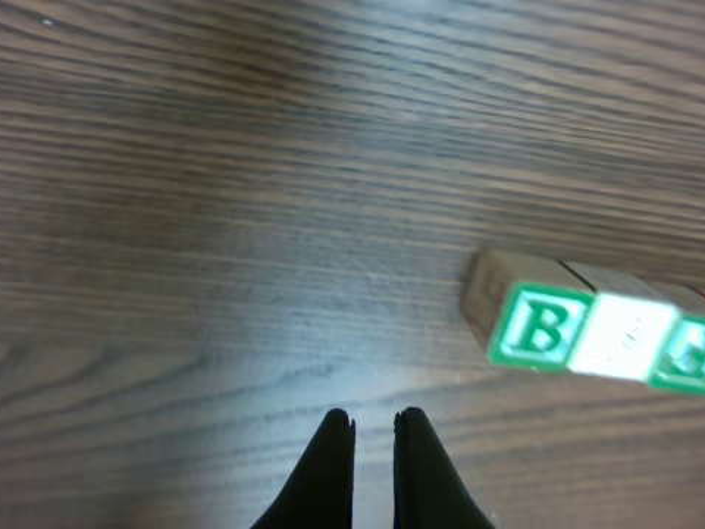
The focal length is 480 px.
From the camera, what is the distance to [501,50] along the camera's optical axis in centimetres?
14.6

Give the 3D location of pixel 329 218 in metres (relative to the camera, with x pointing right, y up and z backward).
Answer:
(-0.008, 0.016, -0.162)

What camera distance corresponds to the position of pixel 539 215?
0.168m

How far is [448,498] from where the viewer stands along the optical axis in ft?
0.200

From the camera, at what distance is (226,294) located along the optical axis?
6.69 inches

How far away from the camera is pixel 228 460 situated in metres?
0.198

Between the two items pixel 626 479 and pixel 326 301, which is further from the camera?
pixel 626 479

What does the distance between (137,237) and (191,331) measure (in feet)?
0.126

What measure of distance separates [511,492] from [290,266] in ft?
0.501

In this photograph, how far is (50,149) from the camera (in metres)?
0.147

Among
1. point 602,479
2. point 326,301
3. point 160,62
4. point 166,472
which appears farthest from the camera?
point 602,479

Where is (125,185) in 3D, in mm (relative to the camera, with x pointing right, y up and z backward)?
(-72, 25, -153)

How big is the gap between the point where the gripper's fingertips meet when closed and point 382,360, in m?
0.091

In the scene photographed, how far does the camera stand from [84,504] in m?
0.200

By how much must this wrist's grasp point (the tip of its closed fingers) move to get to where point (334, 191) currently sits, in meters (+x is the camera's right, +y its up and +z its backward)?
(-0.008, 0.058, -0.063)

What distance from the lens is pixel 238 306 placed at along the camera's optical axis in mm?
172

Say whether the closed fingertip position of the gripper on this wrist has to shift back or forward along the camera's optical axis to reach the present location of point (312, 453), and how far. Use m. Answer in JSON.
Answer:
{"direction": "back", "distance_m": 0.021}

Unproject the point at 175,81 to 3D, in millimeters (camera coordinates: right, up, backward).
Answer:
(-52, 54, -142)

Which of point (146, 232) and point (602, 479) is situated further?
point (602, 479)

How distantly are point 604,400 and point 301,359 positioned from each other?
0.435 feet

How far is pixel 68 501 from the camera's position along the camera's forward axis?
19.9 centimetres

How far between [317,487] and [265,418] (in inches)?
5.29

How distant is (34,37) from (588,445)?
0.257 meters

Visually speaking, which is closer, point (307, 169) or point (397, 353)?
point (307, 169)

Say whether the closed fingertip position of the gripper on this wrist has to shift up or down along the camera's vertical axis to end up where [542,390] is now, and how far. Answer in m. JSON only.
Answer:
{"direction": "down", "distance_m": 0.019}

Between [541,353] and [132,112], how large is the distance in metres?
0.148

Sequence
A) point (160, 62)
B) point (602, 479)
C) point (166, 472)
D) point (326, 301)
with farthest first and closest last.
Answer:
point (602, 479)
point (166, 472)
point (326, 301)
point (160, 62)
